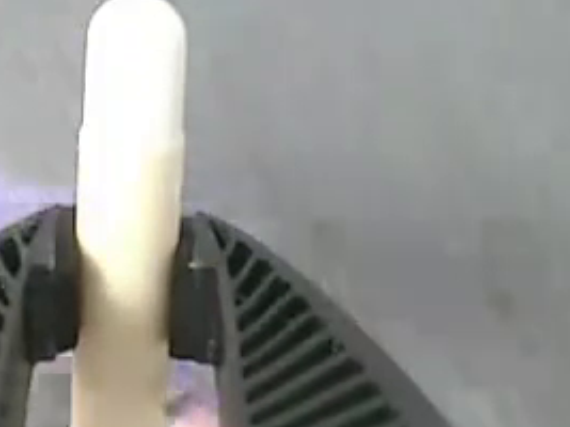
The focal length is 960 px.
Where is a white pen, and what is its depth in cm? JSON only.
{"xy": [127, 212], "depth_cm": 12.0}
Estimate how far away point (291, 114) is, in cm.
42.2
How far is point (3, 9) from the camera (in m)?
0.469
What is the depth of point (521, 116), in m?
0.409
